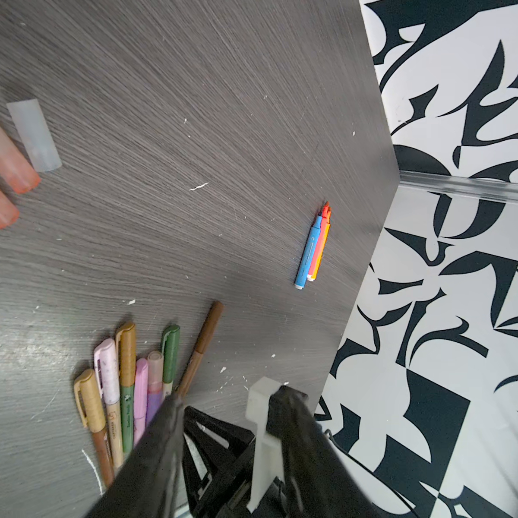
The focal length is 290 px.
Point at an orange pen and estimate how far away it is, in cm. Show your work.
Pixel: (327, 209)
Edges: (312, 280), (328, 204)
Span in pixels = sqrt((328 - 312)^2 + (280 - 204)^2) = 78 px
True span ≈ 12.5 cm
Depth = focal length * true span / span in pixels = 290 * 12.5 / 78 = 46.5 cm
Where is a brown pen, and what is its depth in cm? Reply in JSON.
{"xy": [86, 387], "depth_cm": 23.3}
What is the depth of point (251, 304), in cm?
40.3
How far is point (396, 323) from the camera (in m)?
0.787
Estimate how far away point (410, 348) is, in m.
0.754
